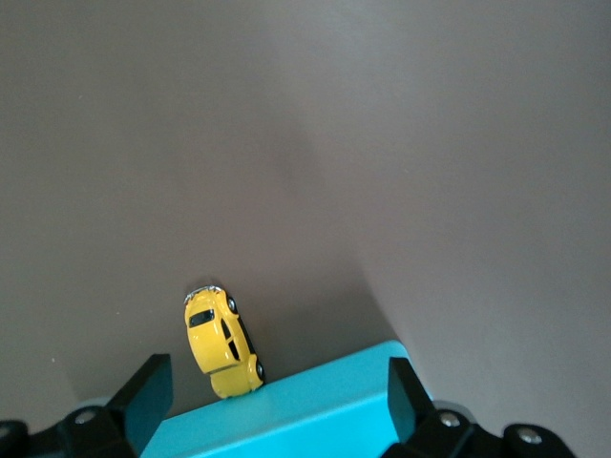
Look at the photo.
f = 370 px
Query: How far from the camera would you say point <385, 331> is? Reply in plain English.
Result: Looking through the camera, point <385, 331> is about 34.0 cm away.
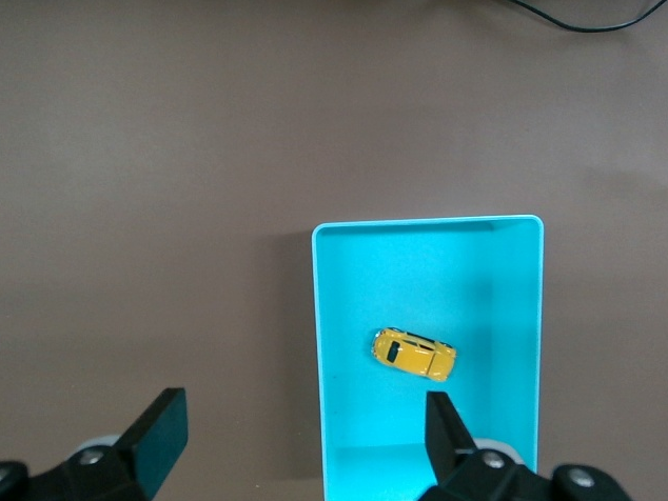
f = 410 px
Query: How far from the camera would you say point <139, 94> is? Reply in plain English.
Result: Looking through the camera, point <139, 94> is about 48.3 cm away.
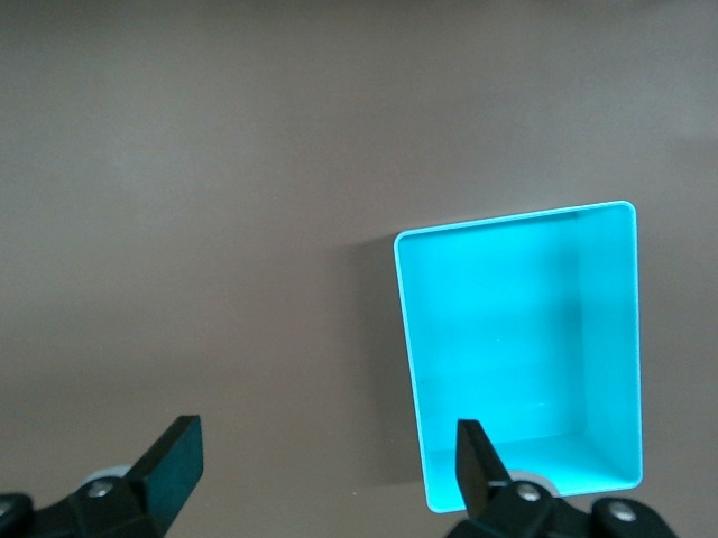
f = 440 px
Query: How far from the camera would you say point <126, 328> is? Reply in plain English.
Result: Looking through the camera, point <126, 328> is about 55.0 cm away.
